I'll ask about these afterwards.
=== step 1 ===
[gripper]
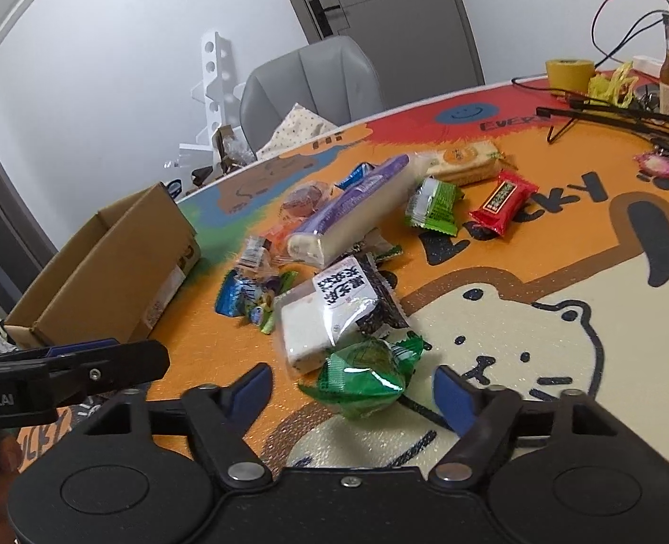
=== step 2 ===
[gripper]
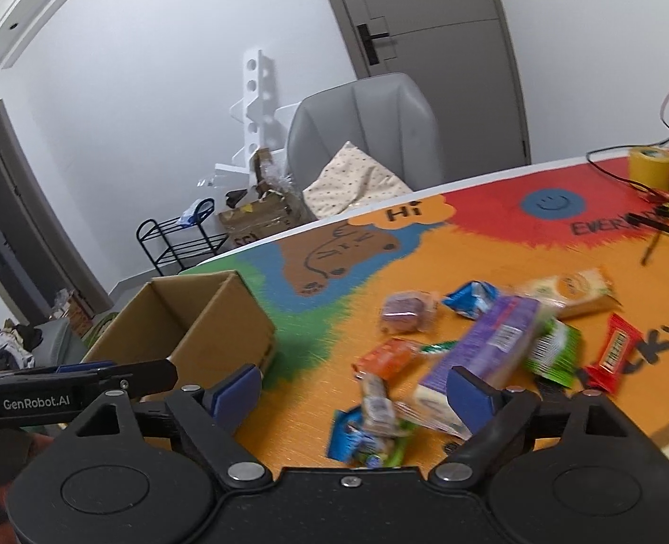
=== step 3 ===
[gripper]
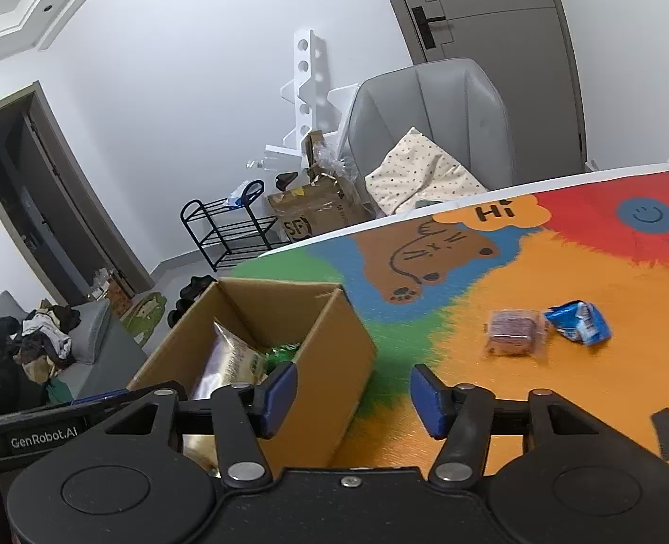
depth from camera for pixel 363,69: 1638 mm
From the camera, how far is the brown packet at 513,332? 259 mm
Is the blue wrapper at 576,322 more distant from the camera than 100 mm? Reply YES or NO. YES
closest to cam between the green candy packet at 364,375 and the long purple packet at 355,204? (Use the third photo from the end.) The green candy packet
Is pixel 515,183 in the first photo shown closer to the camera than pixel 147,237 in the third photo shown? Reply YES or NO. YES
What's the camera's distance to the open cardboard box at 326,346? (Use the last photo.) 247 mm
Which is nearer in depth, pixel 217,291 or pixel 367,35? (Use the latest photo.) Pixel 217,291
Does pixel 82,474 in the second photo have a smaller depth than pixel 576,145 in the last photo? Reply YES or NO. YES
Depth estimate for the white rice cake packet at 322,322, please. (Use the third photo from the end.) 201 mm
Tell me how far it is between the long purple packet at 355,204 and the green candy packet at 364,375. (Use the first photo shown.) 129 mm
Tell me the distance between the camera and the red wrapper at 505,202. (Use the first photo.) 231 mm
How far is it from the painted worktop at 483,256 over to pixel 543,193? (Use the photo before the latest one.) 177 mm
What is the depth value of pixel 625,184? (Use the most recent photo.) 381 mm
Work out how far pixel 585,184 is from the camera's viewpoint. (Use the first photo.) 238 mm
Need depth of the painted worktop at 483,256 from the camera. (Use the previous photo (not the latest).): 378 mm
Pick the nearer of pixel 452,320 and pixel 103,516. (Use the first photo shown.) Pixel 103,516
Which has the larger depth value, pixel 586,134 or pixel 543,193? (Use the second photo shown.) Pixel 586,134
